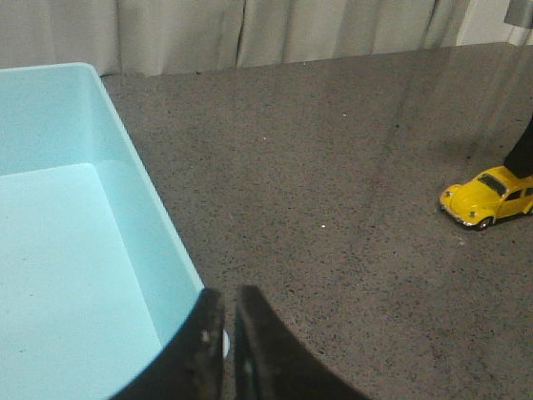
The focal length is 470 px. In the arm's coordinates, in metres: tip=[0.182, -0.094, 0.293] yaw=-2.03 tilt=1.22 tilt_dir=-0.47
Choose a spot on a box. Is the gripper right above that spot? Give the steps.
Box: at (143, 205)
Where the gripper would land: below the image
Error right in the image ≈ -0.048 m
Error up in the image ≈ 0.163 m
Image right, in the arm's axes = (cos(yaw), sin(yaw)) = (cos(-2.03), sin(-2.03)) = (-0.443, -0.896)
Image up, in the arm's axes = (-sin(yaw), cos(yaw)) = (0.896, -0.443)
Move = error right × image right + error up × image up = -0.048 × (-0.443, -0.896) + 0.163 × (0.896, -0.443) = (0.167, -0.029) m
Target = tip + move = (0.182, -0.094) + (0.167, -0.029) = (0.349, -0.123) m
Length of the move = √(0.167² + (-0.029)²) = 0.169 m
Lined up (within 0.02 m)? 0.169 ≥ 0.02, so no
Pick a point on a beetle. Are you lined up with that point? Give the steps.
Beetle: at (489, 196)
Where the gripper would land: below the image
Error right in the image ≈ 0.255 m
Error up in the image ≈ 0.277 m
Image right, in the arm's axes = (cos(yaw), sin(yaw)) = (cos(-2.03), sin(-2.03)) = (-0.443, -0.896)
Image up, in the arm's axes = (-sin(yaw), cos(yaw)) = (0.896, -0.443)
Move = error right × image right + error up × image up = 0.255 × (-0.443, -0.896) + 0.277 × (0.896, -0.443) = (0.135, -0.351) m
Target = tip + move = (0.182, -0.094) + (0.135, -0.351) = (0.317, -0.445) m
Length of the move = √(0.135² + (-0.351)²) = 0.376 m
Lined up (within 0.02 m)? 0.376 ≥ 0.02, so no
